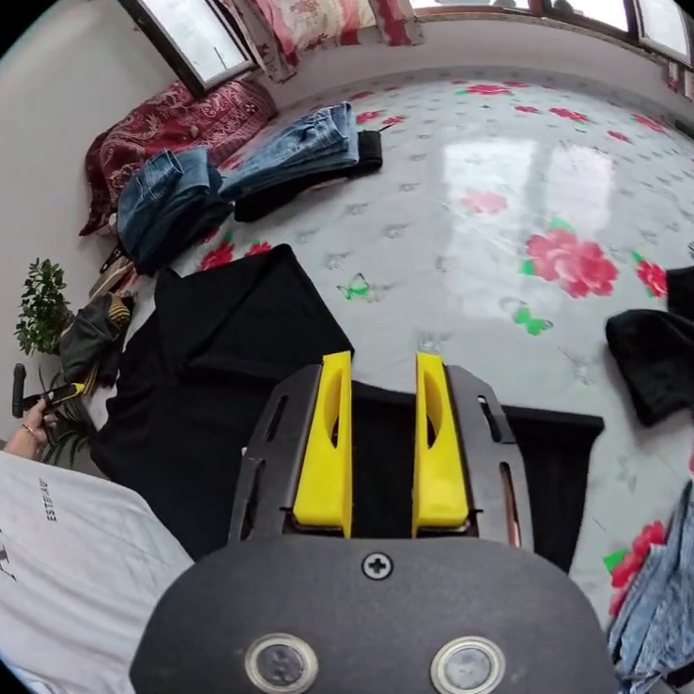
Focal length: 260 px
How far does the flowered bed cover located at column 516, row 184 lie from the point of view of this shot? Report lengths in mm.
approximately 339 mm
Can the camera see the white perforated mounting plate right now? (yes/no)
no
